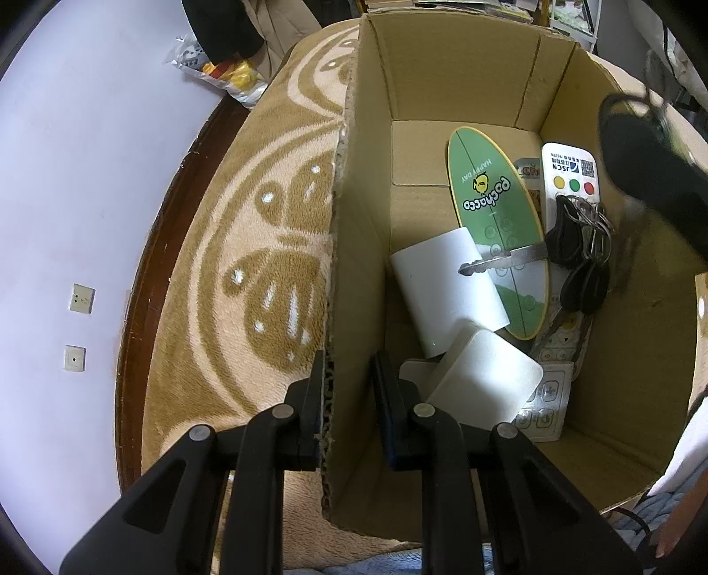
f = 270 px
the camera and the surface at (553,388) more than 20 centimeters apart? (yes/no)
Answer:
no
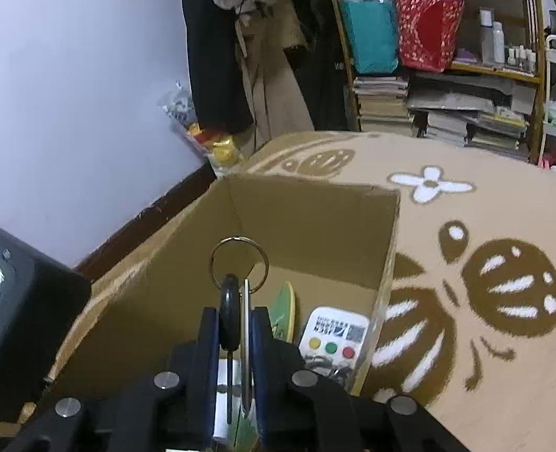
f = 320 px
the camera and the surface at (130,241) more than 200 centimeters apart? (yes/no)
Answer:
no
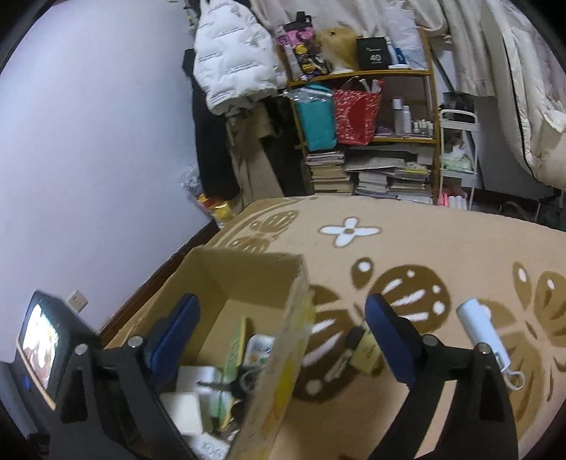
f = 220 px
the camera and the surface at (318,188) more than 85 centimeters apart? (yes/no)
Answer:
yes
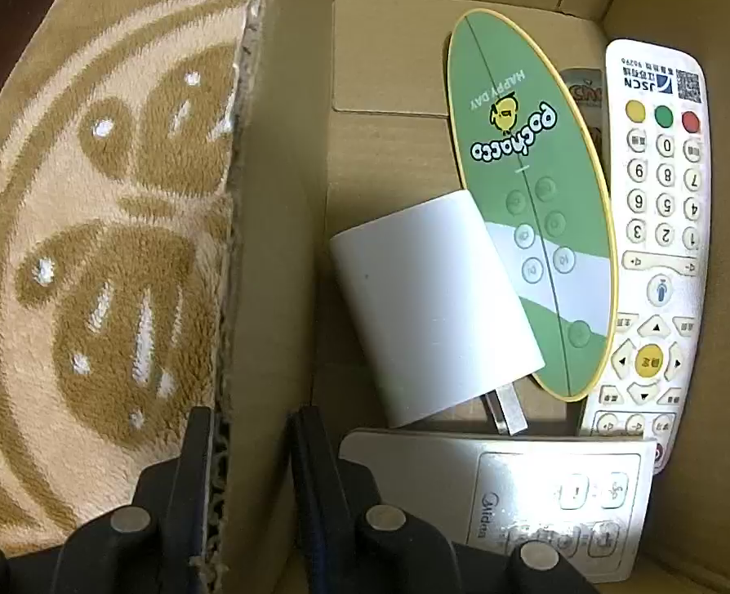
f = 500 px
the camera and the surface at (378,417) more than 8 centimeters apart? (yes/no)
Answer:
yes
